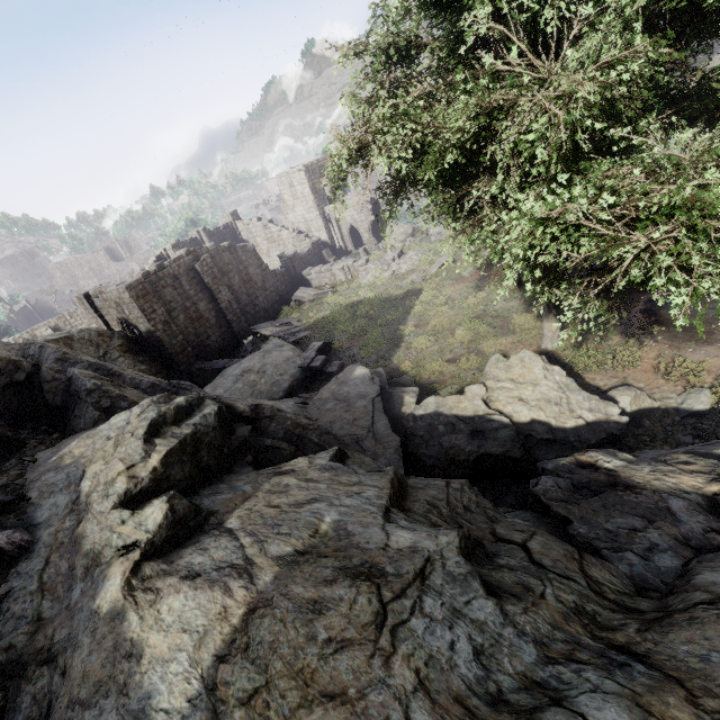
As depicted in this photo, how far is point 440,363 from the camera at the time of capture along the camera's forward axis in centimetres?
1508

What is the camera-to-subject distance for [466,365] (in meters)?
14.1

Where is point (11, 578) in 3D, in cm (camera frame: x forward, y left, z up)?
(416, 402, -253)

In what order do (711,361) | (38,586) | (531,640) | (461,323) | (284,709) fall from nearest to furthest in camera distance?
(284,709), (531,640), (38,586), (711,361), (461,323)

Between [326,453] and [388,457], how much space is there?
3510 millimetres

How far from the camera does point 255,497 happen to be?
506cm

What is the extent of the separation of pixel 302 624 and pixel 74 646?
2.31m

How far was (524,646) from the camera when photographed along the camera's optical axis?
258cm

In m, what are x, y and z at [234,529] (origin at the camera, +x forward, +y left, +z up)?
(4.20, 1.46, -1.97)

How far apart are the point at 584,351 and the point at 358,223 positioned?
3145cm

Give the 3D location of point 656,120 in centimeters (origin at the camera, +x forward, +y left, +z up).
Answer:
(758, -624, 503)

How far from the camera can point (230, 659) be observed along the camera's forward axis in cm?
266

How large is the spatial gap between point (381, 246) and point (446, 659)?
37.3m

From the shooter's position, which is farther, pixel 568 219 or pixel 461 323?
pixel 461 323

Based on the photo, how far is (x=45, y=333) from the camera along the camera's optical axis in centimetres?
3531

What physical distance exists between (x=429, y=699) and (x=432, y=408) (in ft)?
26.7

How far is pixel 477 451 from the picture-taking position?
8898 mm

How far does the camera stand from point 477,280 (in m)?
20.7

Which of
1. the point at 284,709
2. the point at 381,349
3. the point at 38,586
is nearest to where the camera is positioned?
the point at 284,709

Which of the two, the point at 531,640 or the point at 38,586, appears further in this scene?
the point at 38,586

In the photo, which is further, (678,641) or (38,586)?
(38,586)

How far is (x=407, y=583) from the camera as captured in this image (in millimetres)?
2861

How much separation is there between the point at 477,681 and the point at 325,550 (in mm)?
1554
